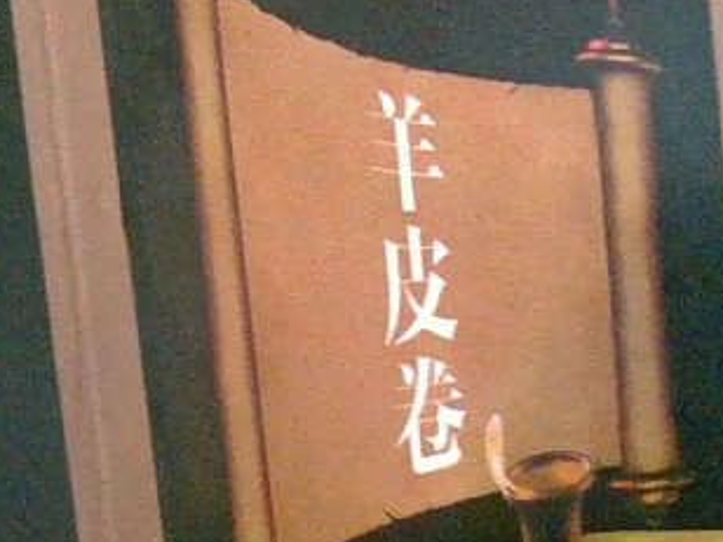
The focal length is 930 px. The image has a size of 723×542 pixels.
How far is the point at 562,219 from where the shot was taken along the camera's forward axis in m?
0.14

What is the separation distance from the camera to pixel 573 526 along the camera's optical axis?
0.454 ft

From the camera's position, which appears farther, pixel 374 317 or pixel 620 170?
pixel 620 170

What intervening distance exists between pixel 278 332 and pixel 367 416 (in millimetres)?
18

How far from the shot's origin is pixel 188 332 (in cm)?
7.7

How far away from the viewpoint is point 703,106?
0.17 meters

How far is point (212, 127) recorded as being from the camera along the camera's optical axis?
93mm

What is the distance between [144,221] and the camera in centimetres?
6.9

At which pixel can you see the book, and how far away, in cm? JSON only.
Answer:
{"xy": [435, 278], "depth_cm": 12.6}

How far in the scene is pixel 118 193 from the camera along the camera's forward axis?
6.5 cm

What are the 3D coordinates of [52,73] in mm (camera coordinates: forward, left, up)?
(61, 21, 13)

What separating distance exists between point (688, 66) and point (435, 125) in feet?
0.19

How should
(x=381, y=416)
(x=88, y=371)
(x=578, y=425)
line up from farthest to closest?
(x=578, y=425)
(x=381, y=416)
(x=88, y=371)

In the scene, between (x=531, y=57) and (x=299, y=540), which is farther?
(x=531, y=57)

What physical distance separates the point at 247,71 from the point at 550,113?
0.06 m

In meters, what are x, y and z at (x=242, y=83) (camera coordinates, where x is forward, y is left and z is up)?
(0.102, 0.013, 0.020)

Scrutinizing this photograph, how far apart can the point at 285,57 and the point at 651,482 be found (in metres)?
0.09

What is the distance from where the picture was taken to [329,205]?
112mm
